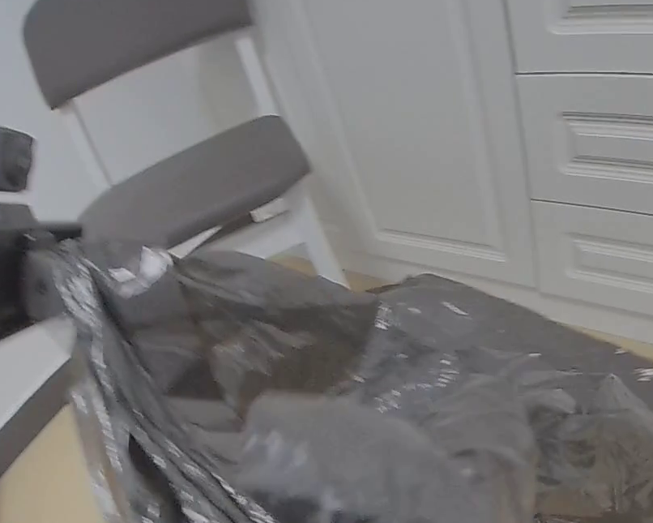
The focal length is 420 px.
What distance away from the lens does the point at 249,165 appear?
518 millimetres

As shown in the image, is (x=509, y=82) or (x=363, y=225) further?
(x=363, y=225)

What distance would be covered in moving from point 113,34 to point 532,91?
66.5 centimetres

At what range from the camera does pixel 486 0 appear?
43.2 cm

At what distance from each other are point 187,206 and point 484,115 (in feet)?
1.297

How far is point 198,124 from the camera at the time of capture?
1.080 m

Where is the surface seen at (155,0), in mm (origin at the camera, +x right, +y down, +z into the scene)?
(-304, -424, 643)

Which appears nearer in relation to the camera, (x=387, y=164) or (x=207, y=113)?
(x=387, y=164)

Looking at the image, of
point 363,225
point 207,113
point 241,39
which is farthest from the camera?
point 207,113

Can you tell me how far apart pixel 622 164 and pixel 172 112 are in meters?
1.030

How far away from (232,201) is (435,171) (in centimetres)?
35.4

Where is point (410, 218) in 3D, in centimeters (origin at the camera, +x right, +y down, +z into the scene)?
(15.4, -8.2, 77.0)

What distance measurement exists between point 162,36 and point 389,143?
1.399ft

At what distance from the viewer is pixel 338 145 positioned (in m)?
0.783

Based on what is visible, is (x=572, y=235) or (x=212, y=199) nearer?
(x=212, y=199)

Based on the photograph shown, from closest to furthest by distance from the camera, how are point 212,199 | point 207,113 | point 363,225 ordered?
point 212,199
point 363,225
point 207,113

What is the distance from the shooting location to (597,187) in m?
0.467

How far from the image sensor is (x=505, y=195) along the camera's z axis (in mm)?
585

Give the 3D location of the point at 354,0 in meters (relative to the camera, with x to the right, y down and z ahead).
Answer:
(0.023, -0.378, 0.563)

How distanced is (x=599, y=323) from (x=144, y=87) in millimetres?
1164

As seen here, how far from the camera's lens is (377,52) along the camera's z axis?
0.593 meters

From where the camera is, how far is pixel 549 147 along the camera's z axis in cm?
48.7

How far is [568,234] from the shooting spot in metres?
0.542
